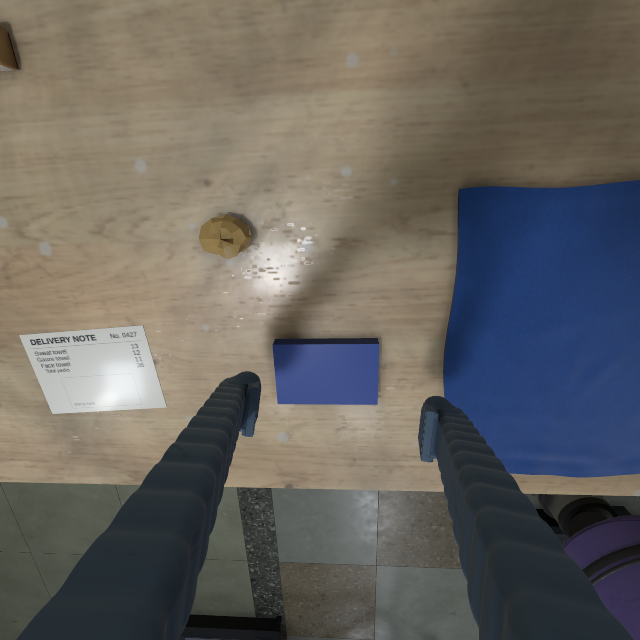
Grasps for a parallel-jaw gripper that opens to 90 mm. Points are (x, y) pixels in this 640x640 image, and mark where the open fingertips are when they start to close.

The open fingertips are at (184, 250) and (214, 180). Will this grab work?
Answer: No

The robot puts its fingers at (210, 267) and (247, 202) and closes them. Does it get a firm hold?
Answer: Yes

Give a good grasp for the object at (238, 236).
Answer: [[222, 265], [233, 204]]

